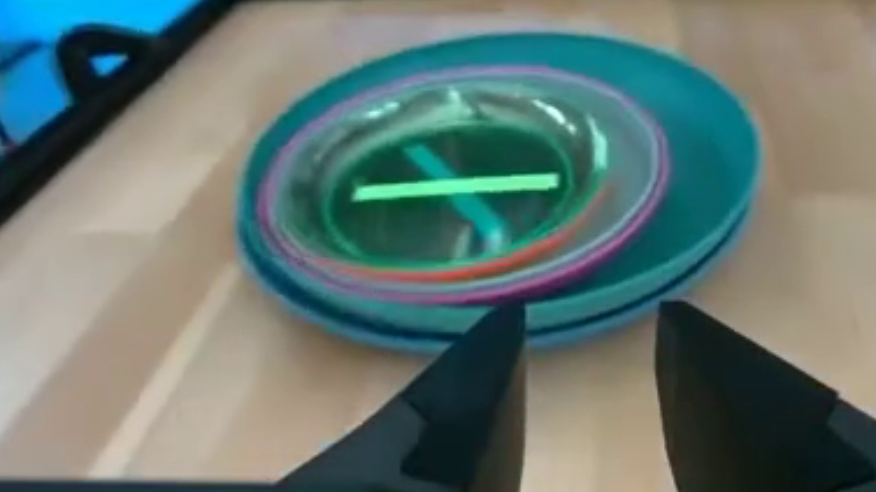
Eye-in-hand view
To grasp the blue plate located at 700,112, the jaws have to slide right.
Looking through the camera, the blue plate located at 700,112 is about 0.41 m away.
